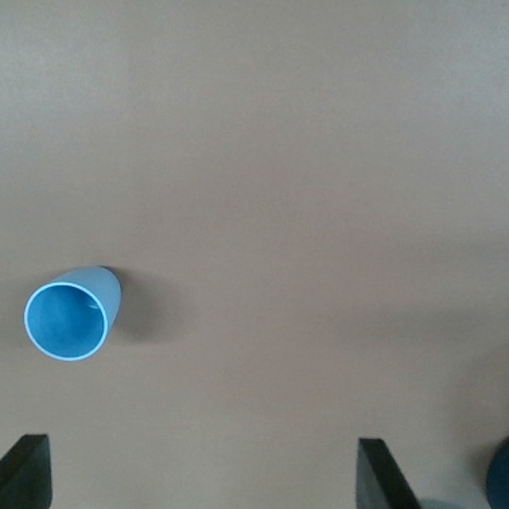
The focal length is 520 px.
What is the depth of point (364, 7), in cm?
51.2
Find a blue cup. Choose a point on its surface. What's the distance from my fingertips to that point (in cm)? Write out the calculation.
Where the fingertips would meet: pixel (208, 450), depth: about 16.4 cm
Blue cup: pixel (70, 313), depth: about 55.5 cm
Ahead = object depth - fingertip depth = 55.5 - 16.4 = 39.1 cm
Right of the fingertips: about -17.3 cm
Down from the fingertips: about -0.4 cm
Straight-line distance = sqrt(ahead^2 + right^2 + down^2) = sqrt(39.1^2 + (-17.3)^2 + (-0.4)^2) = 42.8 cm
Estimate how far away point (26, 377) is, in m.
0.616
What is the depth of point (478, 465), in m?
0.636
